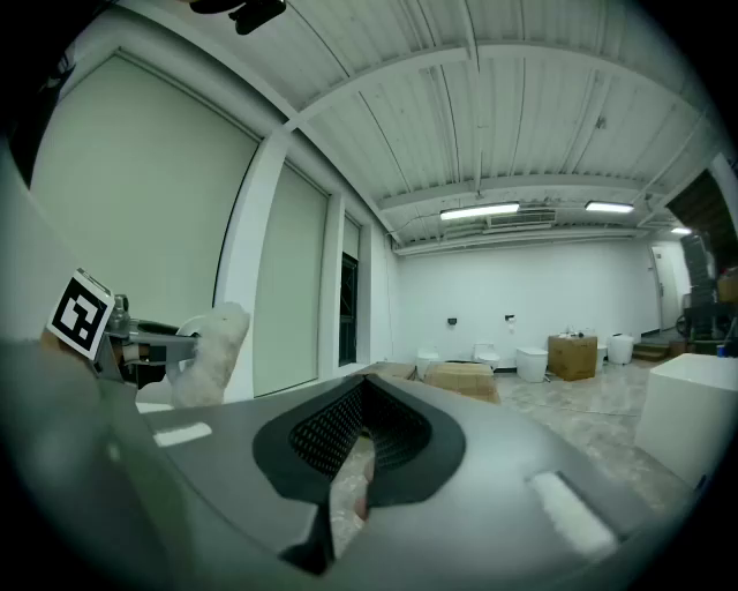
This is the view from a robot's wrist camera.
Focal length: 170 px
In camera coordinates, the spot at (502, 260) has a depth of 279 centimetres.
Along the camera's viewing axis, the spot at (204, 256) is 85 centimetres out.
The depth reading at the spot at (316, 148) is 148 centimetres.
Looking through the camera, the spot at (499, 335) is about 263 centimetres away.
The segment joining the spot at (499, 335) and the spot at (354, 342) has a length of 257 centimetres.
